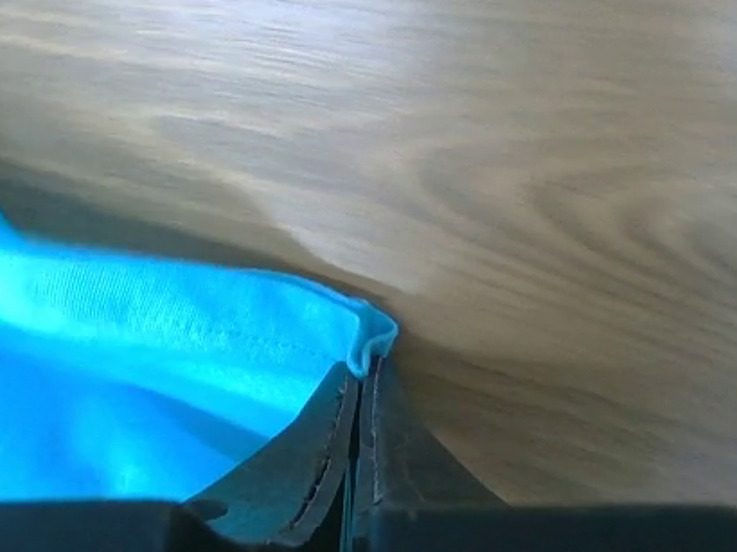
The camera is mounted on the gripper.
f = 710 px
From where the camera stands, is the surface at (387, 383) or the surface at (538, 471) closer? surface at (387, 383)
In this image, is the surface at (416, 115) over 30 cm away from the camera? nope
depth of the surface at (390, 8)
Give it in cm. Just the number. 13
In this picture, how far from the camera is the surface at (184, 193) in cm? Just the number. 16
I want to know how far the surface at (342, 281) is from the camera. Give it in cm. Just the number. 15
What's the distance from my viewpoint to the surface at (54, 128) in cm? Just the number. 16
